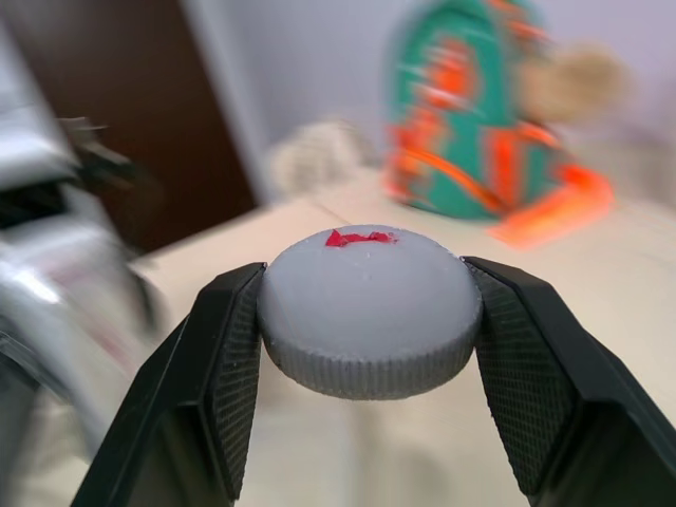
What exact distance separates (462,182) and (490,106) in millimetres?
92

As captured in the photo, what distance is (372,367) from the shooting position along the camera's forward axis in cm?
7.5

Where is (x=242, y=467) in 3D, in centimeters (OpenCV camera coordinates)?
(-1.6, 3.9, 7.4)

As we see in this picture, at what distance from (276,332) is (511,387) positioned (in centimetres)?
4.5

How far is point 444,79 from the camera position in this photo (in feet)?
1.695

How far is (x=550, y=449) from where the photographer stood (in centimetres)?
6.3

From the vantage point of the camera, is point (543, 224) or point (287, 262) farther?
point (543, 224)

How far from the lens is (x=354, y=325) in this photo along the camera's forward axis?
7.9 centimetres

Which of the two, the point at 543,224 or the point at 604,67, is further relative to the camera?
the point at 543,224

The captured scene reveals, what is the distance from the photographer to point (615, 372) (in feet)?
0.198

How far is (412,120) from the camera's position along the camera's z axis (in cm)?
57.6

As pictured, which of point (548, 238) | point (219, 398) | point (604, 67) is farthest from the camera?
point (548, 238)

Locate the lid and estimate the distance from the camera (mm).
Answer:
(369,308), 81 mm

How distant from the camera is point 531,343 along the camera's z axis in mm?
67

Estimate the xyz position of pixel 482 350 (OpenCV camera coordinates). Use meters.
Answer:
(0.032, 0.022, 0.089)

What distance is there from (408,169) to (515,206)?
16.3 centimetres

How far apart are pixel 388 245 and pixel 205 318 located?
0.149ft

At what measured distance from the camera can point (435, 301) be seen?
0.273 ft
